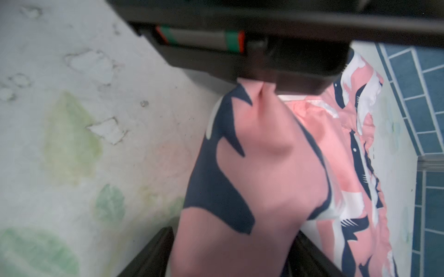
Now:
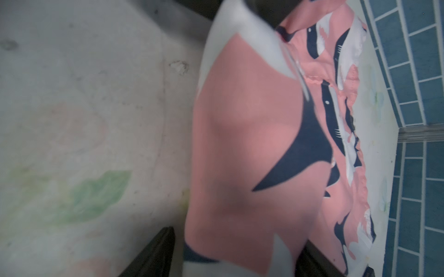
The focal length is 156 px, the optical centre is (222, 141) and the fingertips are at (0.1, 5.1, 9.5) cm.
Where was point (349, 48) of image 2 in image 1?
[365, 99]
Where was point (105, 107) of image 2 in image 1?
[191, 143]
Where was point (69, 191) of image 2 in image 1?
[167, 205]
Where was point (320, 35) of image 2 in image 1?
[344, 90]
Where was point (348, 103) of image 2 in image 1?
[366, 146]
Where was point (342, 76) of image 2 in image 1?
[360, 122]
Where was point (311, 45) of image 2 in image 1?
[338, 97]
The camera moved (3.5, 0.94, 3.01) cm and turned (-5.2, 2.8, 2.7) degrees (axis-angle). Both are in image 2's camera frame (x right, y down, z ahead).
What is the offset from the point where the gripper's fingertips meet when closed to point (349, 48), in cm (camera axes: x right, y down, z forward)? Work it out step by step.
Same point in image 1: (365, 99)
Lens distortion: small, but non-square pixels can throw off triangulation
Depth by eye ≈ 19.7 cm
Right of the camera ≈ 16.1 cm
Down from the camera ≈ -10.9 cm
From the fingertips = (right, down, depth) - fingertips = (16.1, -10.9, 19.7) - (0.1, 5.1, 9.5) = (16.0, -16.0, 10.2) cm
Between the fingers? no
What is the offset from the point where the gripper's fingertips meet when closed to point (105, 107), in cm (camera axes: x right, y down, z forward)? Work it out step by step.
Same point in image 1: (191, 143)
Lens distortion: small
With the camera's turn undone = (191, 143) rotated by (5.2, -2.8, -2.7) degrees = (183, 130)
Parallax in x = 183 - 105 = 78 px
Pixels from centre = 183 - 222 = -39 px
Depth = (focal length * move right - pixels from centre * move ahead) / parallax = (156 * 3.5 - (-39) * 3.01) / 78 = (546 - (-117.39)) / 78 = 663.39 / 78 = 8.5 cm
Right of the camera ≈ -6.4 cm
Down from the camera ≈ -1.7 cm
From the fingertips = (right, down, depth) - fingertips = (-6.4, -1.7, 8.5) - (0.1, 5.1, 9.5) = (-6.5, -6.8, -1.0) cm
Between the fingers? no
